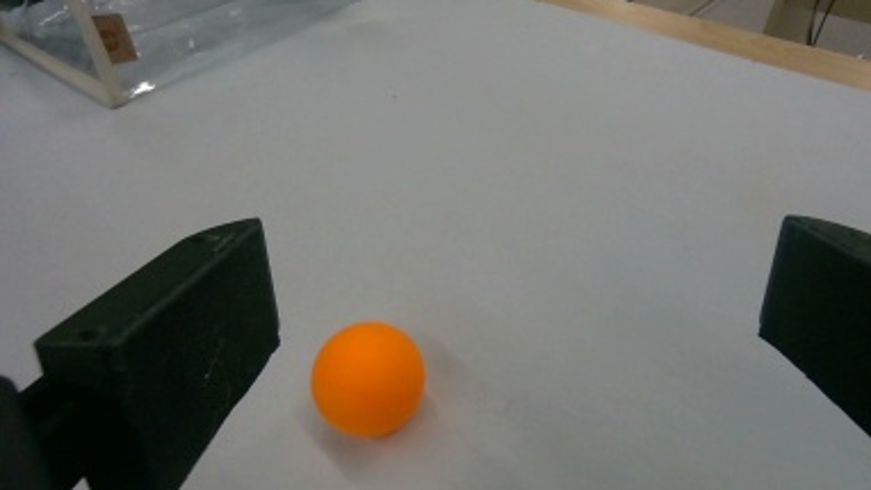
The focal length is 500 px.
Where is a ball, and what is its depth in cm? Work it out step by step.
Position in the image: (368, 379)
Endpoints: (368, 322), (368, 438)
Apparent span = 438 - 322 = 116 px
Real span ≈ 3.9 cm
Distance = focal length · real span / apparent span = 500 · 3.9 / 116 = 16.8 cm
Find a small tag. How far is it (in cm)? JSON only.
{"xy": [112, 37], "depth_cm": 33.8}
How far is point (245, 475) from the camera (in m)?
0.172
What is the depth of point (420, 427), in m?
0.182
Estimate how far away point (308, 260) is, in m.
0.242
